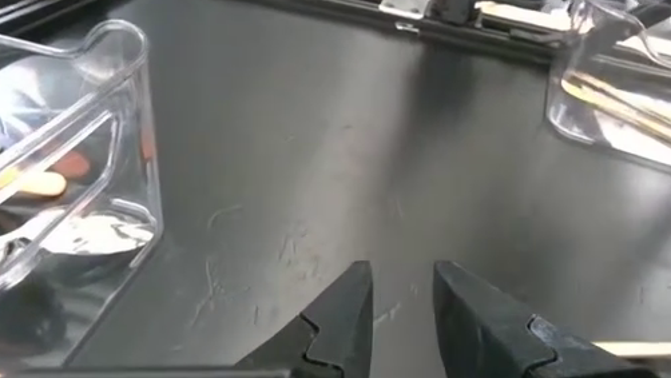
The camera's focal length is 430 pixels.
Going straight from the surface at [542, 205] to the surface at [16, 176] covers two hundred eighty millimetres.
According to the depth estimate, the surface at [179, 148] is two hundred ninety-nine millimetres from the camera.
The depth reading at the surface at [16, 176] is one hundred thirty millimetres.
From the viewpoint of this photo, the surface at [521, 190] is two hundred ninety-six millimetres away.
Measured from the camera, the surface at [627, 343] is two hundred nine millimetres away.
